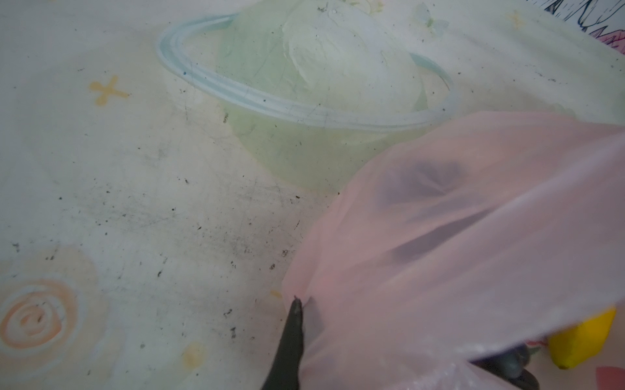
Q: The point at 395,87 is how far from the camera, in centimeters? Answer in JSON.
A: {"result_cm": 21.5}
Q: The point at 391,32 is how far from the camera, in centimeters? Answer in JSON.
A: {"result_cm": 23.4}
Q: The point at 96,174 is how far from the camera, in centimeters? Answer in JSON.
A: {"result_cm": 13.9}
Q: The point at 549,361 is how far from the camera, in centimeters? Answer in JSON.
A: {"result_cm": 17.2}
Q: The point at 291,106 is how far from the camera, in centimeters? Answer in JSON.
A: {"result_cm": 18.3}
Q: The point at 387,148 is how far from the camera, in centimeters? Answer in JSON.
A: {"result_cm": 19.3}
